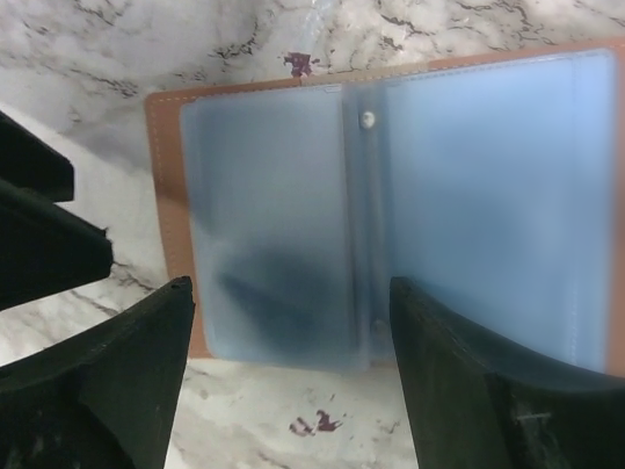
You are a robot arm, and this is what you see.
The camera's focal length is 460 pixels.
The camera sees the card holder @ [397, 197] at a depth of 146 mm.
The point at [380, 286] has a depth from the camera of 154 mm.
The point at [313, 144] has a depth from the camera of 150 mm.
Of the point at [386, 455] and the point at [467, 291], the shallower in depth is the point at [467, 291].
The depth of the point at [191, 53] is 164 mm.
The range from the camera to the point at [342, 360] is 163 mm.
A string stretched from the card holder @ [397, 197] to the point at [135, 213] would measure 108 mm.
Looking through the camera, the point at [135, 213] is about 186 mm away.
